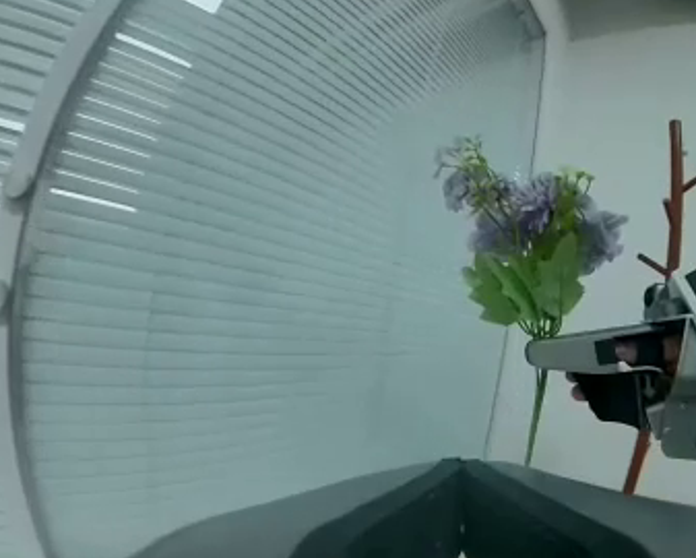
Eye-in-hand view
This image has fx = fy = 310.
closer to camera: pixel (575,46) or pixel (668,143)?
Pixel (668,143).
From the viewpoint of this shot, is pixel (228,294) under 60 cm away? True or false?
True.
Estimate the distance from the camera to pixel (492,102).
76.2 cm.
Depth to pixel (443,395), please.
70.4 cm.
How far away does pixel (666,244) sit from the point where this was shot?
69.1 cm.
How far away from the viewer does pixel (455,364) sit?
72.6 cm.
Estimate, in the real 3D scene, the distance from pixel (455,364) to pixel (575,46).
166.6 cm.
